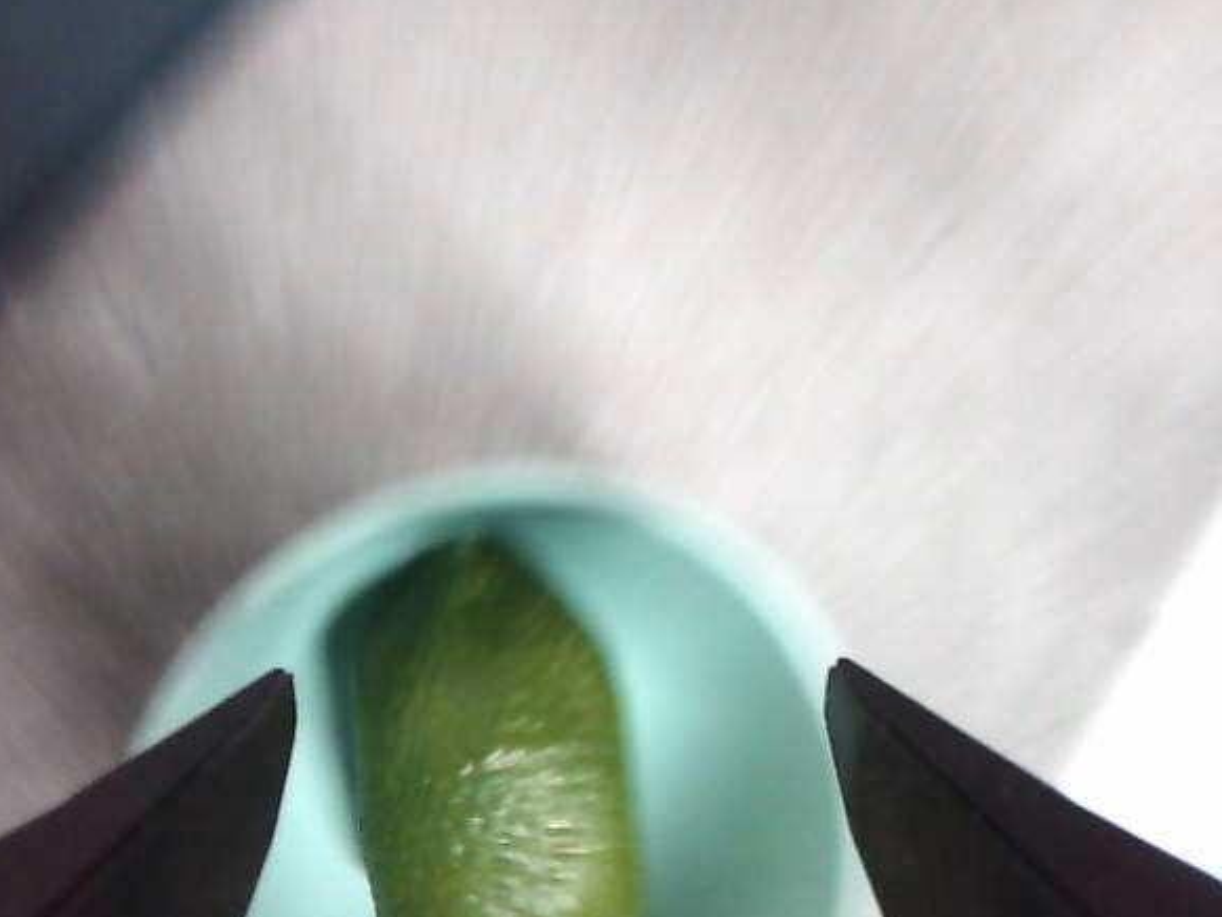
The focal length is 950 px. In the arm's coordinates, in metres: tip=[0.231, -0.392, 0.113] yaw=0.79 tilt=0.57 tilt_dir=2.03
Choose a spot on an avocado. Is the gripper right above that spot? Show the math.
Avocado: pixel (497, 800)
Going straight down, the gripper lands at: (523, 676)
Gap right in the image ~ -0.005 m
Gap up in the image ~ -0.019 m
Image right, in the arm's axes = (cos(yaw), sin(yaw)) = (cos(0.79), sin(0.79)) = (0.704, 0.710)
Image up, in the arm's axes = (-sin(yaw), cos(yaw)) = (-0.710, 0.704)
Move = gap right * image right + gap up * image up = -0.005 * (0.704, 0.710) + (-0.019) * (-0.710, 0.704) = (0.010, -0.017) m
Goal = tip + move = (0.231, -0.392) + (0.010, -0.017) = (0.241, -0.409) m
Length of the move = sqrt(0.010**2 + (-0.017)**2) = 0.01972 m
Lined up (within 0.02 m)? 0.01972 < 0.02, so yes
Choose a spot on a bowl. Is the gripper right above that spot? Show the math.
Bowl: pixel (718, 653)
Going straight down, the gripper lands at: (523, 676)
Gap right in the image ~ 0.039 m
Gap up in the image ~ 0.003 m
Image right, in the arm's axes = (cos(yaw), sin(yaw)) = (cos(0.79), sin(0.79)) = (0.704, 0.710)
Image up, in the arm's axes = (-sin(yaw), cos(yaw)) = (-0.710, 0.704)
Move = gap right * image right + gap up * image up = 0.039 * (0.704, 0.710) + 0.003 * (-0.710, 0.704) = (0.025, 0.030) m
Goal = tip + move = (0.231, -0.392) + (0.025, 0.030) = (0.256, -0.362) m
Length of the move = sqrt(0.025**2 + 0.030**2) = 0.039 m
Lined up (within 0.02 m)? 0.039 >= 0.02, so no
